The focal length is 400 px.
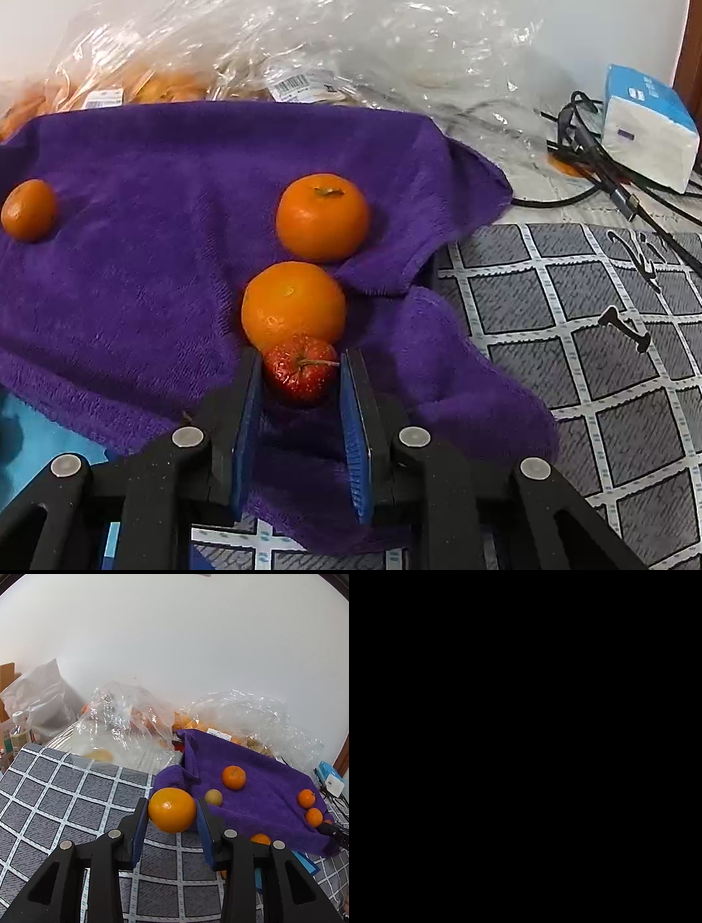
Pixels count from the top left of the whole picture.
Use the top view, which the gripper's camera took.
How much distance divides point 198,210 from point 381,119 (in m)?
0.119

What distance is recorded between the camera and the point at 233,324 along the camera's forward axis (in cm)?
15.8

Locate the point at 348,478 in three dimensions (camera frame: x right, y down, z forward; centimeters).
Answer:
(0.0, 5.1, 9.7)

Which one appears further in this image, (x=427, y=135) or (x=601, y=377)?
(x=427, y=135)

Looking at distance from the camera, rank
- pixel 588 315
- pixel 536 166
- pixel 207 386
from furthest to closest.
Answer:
1. pixel 536 166
2. pixel 588 315
3. pixel 207 386

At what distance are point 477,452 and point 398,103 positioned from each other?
236 mm

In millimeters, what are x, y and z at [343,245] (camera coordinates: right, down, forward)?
(-3, -17, 172)

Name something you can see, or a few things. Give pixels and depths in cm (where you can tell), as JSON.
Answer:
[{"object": "stem", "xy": [328, 192], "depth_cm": 16.8}, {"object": "white-and-blue box", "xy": [651, 128]}, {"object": "smaller mandarin", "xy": [27, 210], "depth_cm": 17.7}, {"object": "small red fruit", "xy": [299, 368], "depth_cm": 10.9}]

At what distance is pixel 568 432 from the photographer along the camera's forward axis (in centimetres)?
13.5

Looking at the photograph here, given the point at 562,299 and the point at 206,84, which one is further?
the point at 206,84

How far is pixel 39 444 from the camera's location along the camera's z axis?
122 mm

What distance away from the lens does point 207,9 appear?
0.274m

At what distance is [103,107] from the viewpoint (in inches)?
9.61

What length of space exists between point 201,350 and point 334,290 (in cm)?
6.0

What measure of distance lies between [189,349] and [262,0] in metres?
0.296

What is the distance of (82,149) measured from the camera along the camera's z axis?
24.8 cm

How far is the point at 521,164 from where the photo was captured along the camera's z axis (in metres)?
0.256

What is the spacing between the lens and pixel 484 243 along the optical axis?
0.201m
